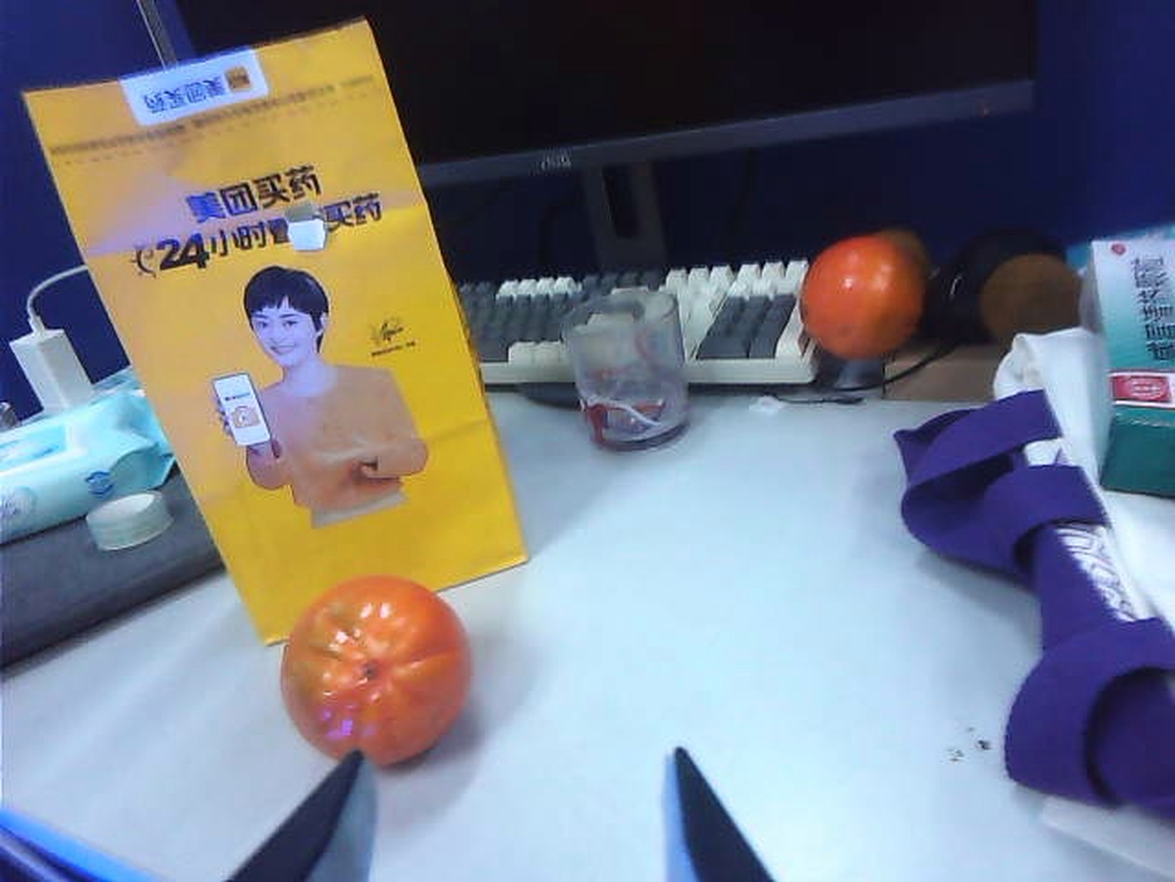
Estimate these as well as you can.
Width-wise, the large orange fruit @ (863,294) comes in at 7.5cm.
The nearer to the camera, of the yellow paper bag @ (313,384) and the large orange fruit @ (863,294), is the yellow paper bag.
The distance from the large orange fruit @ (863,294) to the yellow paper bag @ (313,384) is 33.2cm.
